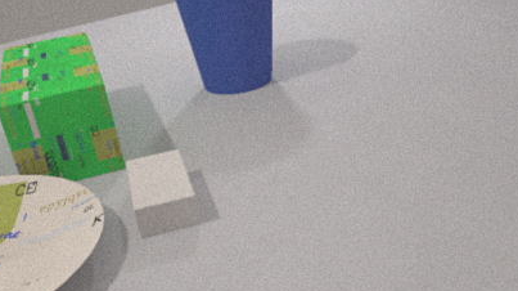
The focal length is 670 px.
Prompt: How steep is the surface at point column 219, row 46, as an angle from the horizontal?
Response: 82°.

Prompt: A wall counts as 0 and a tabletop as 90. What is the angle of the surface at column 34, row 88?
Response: 90°.

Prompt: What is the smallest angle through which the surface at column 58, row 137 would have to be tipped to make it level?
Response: 90°.

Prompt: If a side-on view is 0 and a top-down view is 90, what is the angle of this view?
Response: 24°.

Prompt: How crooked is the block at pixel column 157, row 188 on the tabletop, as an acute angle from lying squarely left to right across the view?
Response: 76°.

